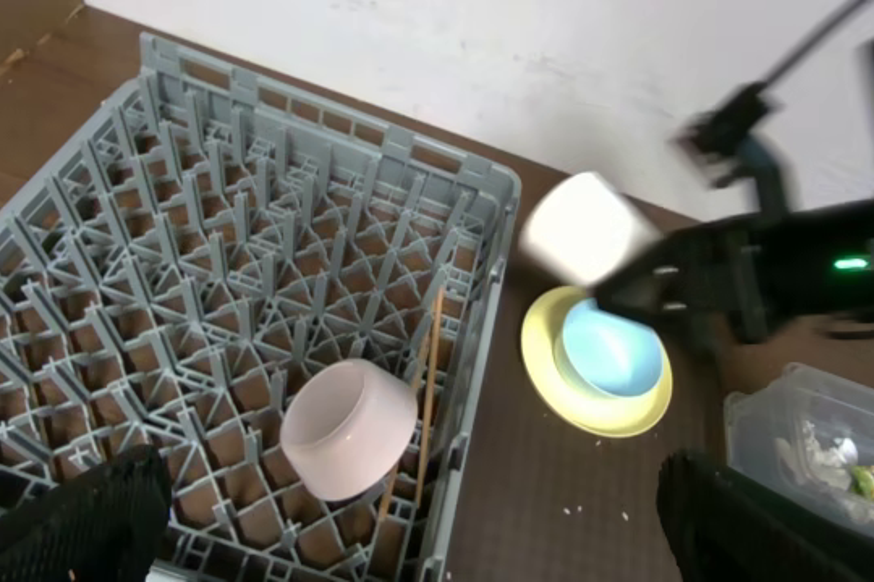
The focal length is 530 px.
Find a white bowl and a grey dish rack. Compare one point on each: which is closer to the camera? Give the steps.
White bowl: at (348, 422), depth ≈ 39.5 cm
Grey dish rack: at (230, 243), depth ≈ 57.8 cm
Comparison: 39.5 < 57.8
Closer to the camera: white bowl
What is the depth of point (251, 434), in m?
0.48
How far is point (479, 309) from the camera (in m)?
0.53
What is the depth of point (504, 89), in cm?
69.1
